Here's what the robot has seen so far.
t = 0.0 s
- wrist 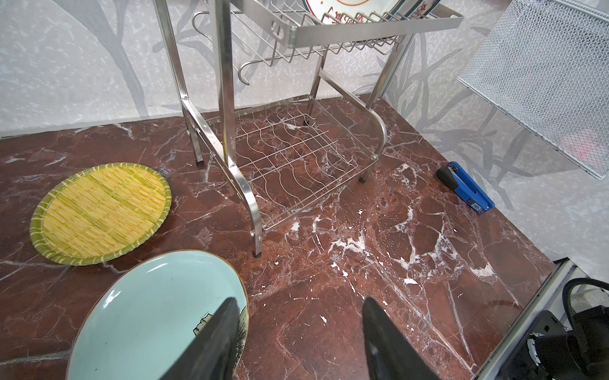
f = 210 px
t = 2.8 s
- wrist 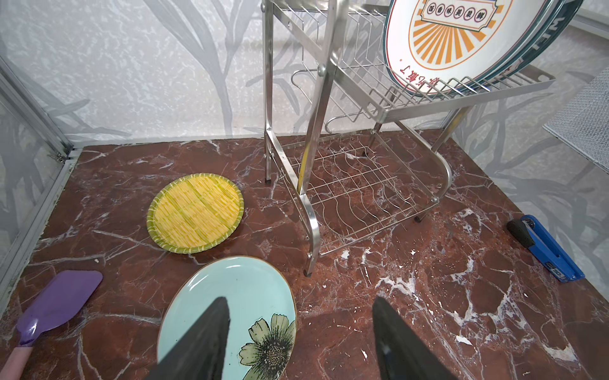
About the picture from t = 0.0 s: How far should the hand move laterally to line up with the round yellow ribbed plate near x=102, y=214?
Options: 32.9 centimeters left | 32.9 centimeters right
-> 32.9 centimeters left
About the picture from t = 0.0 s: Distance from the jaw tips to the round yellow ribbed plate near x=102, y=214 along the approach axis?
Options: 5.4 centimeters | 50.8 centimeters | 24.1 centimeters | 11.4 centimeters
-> 24.1 centimeters
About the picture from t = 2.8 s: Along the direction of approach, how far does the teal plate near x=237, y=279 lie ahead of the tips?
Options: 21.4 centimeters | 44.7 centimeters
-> 21.4 centimeters
